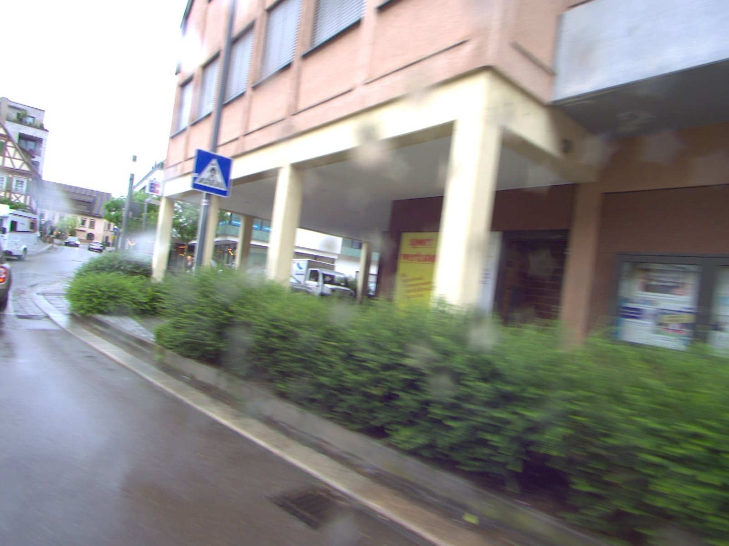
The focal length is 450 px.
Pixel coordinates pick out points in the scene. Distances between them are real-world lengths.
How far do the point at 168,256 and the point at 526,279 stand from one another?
10946 mm

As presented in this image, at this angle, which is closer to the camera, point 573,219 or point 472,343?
point 472,343

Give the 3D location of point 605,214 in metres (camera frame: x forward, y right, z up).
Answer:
(6.19, 3.28, 0.77)

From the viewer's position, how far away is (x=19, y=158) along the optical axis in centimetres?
4093

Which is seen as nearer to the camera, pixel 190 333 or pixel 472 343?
pixel 472 343

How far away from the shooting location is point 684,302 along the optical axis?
5.40 m

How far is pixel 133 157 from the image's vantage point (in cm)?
1557

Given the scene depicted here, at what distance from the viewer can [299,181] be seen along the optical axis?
7.86 metres

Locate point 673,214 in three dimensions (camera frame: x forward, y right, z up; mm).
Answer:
(5555, 3770, 678)

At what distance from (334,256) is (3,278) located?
1014 inches

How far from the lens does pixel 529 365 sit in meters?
2.81

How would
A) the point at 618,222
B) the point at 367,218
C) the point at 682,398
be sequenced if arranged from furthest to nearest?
the point at 367,218 > the point at 618,222 > the point at 682,398

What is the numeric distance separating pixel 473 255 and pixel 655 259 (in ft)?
8.46

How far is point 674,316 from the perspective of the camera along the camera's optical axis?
5488 mm

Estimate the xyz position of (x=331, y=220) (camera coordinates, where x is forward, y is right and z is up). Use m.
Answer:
(13.83, -1.01, 1.55)

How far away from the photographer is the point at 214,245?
36.2 feet

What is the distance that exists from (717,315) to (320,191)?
7098 millimetres

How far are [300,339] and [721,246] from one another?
483 centimetres

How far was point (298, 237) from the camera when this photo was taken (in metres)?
7.94

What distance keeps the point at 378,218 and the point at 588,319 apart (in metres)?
6.88

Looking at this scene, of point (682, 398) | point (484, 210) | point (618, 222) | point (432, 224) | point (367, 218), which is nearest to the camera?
point (682, 398)

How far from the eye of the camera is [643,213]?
582cm
